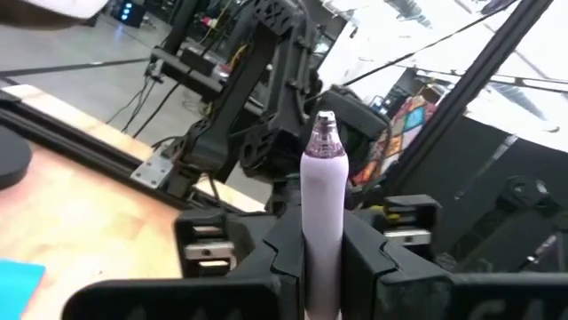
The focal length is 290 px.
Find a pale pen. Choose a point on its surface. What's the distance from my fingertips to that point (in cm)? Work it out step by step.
Where the fingertips would meet: at (313, 213), depth ≈ 11.0 cm
Pale pen: at (321, 192), depth ≈ 7.3 cm
Forward = object depth − fingertip depth = 7.3 − 11.0 = -3.7 cm
Right of the fingertips ≈ -0.1 cm
Down from the fingertips ≈ -1.2 cm
Total distance = √(forward² + right² + down²) = √((-3.7)² + (-0.1)² + (-1.2)²) = 3.9 cm
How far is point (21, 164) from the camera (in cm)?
40.5
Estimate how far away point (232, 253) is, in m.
0.199
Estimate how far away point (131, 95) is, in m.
3.032
